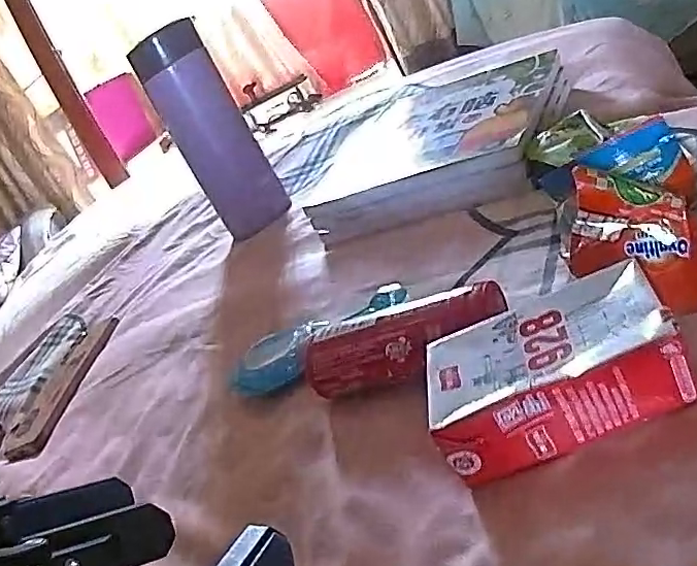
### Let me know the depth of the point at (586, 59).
45 cm

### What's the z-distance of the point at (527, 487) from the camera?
17 cm

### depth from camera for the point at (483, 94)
43 cm

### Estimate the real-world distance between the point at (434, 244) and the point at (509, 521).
18 cm

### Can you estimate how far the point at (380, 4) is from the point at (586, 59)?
191 cm

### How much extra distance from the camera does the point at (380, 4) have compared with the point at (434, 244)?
183 cm

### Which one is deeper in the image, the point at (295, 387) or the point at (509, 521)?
The point at (295, 387)

